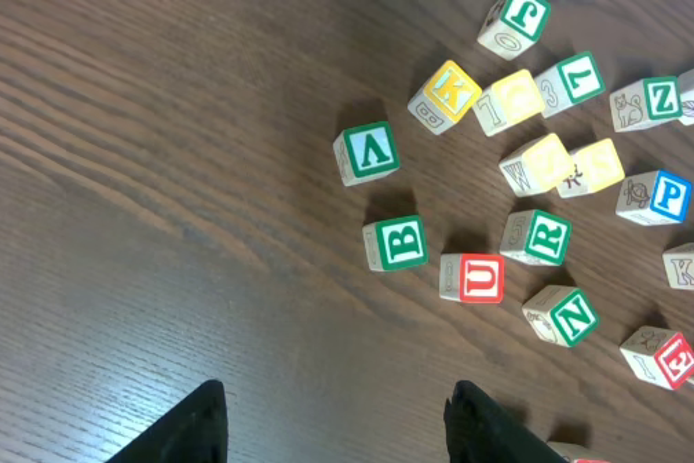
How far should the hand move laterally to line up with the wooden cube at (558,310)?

right 14.7 cm

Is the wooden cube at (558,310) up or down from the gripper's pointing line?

down

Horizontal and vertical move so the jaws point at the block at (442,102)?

right 6.8 cm, up 3.1 cm

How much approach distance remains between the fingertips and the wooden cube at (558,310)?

roughly 17.3 cm

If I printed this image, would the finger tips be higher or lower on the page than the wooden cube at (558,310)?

lower

